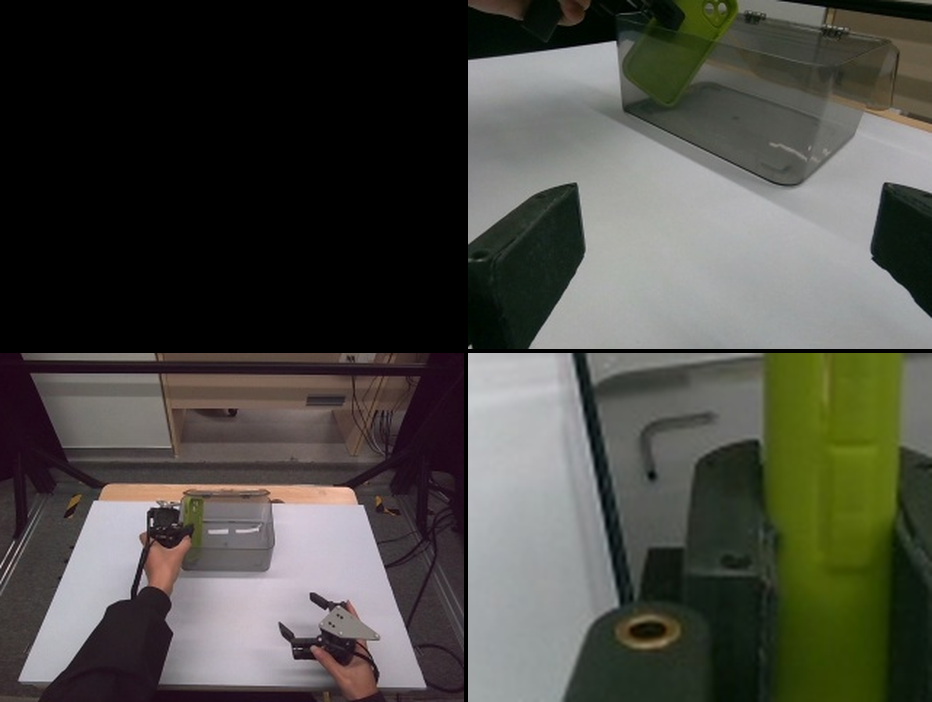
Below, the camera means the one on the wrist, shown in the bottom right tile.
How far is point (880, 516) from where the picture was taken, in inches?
~3.5 inches.
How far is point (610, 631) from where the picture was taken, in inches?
~2.9 inches.
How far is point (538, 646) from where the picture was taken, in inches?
~7.3 inches.
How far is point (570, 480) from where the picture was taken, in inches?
~8.1 inches.
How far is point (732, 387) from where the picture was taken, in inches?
~8.9 inches.
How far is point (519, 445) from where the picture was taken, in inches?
~8.3 inches.
